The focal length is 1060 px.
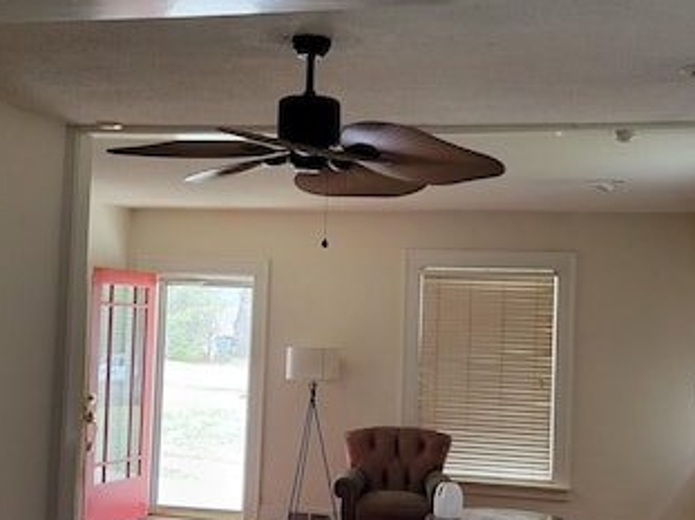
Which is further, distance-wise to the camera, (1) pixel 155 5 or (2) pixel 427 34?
(2) pixel 427 34

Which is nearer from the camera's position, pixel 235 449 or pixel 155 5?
pixel 155 5

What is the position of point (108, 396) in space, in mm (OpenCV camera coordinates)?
(-1826, 1043, 8039)

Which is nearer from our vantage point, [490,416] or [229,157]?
[229,157]

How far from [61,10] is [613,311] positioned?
261 inches

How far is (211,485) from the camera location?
865 cm

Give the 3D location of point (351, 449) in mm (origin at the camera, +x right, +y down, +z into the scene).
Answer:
(32, 1391, 7693)

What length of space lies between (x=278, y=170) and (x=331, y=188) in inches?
96.2

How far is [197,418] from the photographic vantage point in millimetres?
8706

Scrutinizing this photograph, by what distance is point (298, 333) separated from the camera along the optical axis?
8.40m

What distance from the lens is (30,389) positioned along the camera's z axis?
15.7 feet

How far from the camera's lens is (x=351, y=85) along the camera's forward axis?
399 cm

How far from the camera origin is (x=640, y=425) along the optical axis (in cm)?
761

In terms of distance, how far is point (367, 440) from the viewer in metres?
7.71

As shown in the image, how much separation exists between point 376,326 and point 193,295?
164 centimetres

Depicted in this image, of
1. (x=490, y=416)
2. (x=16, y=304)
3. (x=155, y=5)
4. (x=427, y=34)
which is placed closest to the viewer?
(x=155, y=5)

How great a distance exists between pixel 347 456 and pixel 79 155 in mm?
3840

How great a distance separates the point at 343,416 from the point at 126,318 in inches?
74.0

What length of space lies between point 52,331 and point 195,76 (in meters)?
1.68

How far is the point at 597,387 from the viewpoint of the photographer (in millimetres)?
7713

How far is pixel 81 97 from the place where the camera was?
436 cm

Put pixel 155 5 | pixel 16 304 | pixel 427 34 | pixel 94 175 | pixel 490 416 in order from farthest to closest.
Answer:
pixel 490 416 > pixel 94 175 > pixel 16 304 > pixel 427 34 > pixel 155 5

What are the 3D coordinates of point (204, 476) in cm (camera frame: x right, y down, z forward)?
(-118, 179, 868)
